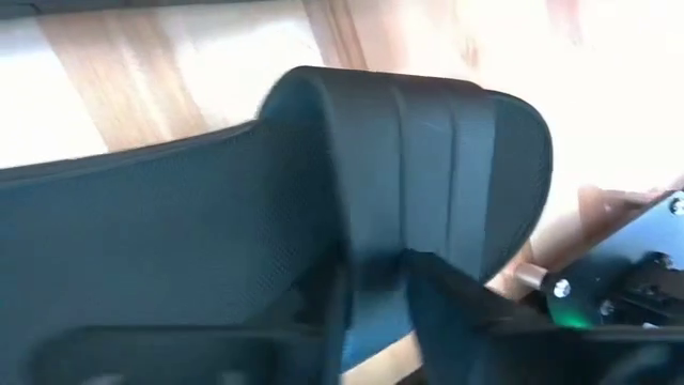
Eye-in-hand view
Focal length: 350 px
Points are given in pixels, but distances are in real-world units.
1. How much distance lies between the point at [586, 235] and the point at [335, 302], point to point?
Somewhere around 208 millimeters.
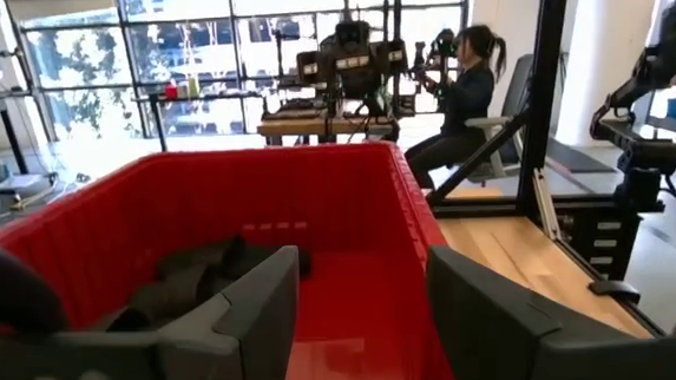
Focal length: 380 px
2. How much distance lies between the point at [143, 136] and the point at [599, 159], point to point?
Somewhere around 5170 millimeters.
